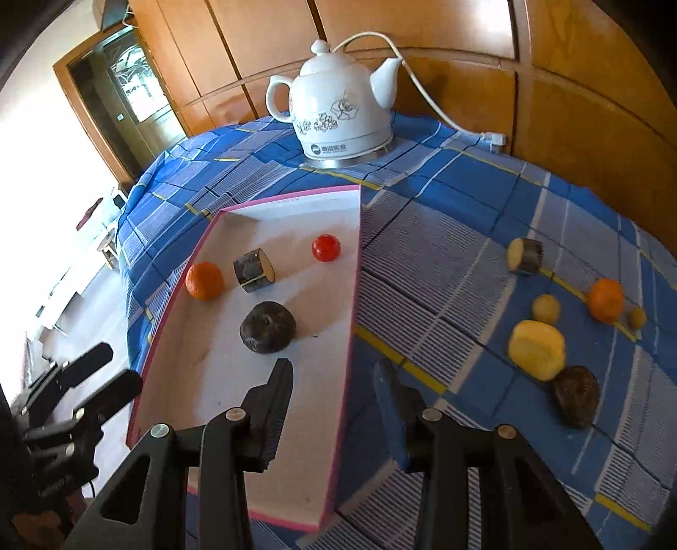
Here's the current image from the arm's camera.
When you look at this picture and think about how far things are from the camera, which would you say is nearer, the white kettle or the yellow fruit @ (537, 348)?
yellow fruit
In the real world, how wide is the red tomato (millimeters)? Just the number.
26
